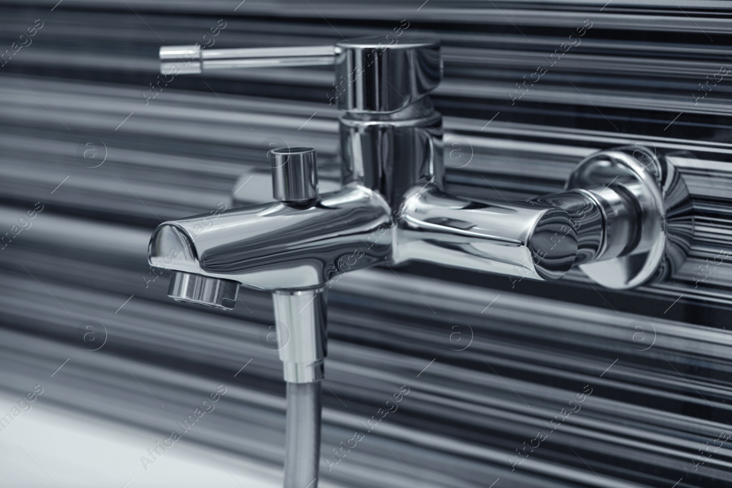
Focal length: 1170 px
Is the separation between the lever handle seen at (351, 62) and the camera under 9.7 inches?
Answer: no
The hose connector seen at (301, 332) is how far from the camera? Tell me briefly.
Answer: The hose connector seen at (301, 332) sits about 20.7 inches away.
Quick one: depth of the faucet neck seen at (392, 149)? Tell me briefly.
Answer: About 20.6 inches.
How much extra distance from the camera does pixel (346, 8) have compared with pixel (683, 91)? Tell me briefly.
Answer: About 3.4 inches further away.
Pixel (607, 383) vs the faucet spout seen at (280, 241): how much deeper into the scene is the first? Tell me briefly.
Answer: Pixel (607, 383) is farther by 3.2 inches.
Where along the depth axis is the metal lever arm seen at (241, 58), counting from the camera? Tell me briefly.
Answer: Around 20.5 inches.
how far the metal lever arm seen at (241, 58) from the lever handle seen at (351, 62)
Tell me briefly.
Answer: Roughly 2.0 inches.
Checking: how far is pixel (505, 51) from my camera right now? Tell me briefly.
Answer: Roughly 22.4 inches.
